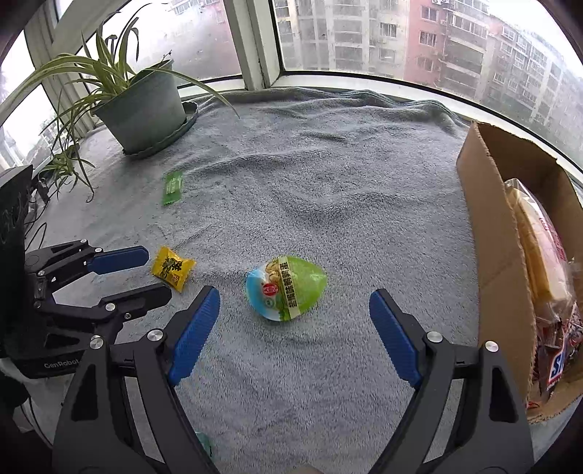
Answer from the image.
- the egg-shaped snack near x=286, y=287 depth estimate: 133 millimeters
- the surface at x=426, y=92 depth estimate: 256 millimeters
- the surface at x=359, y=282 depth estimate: 146 millimeters
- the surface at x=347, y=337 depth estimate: 128 millimeters
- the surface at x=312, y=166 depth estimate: 211 millimeters
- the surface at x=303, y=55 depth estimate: 283 millimeters
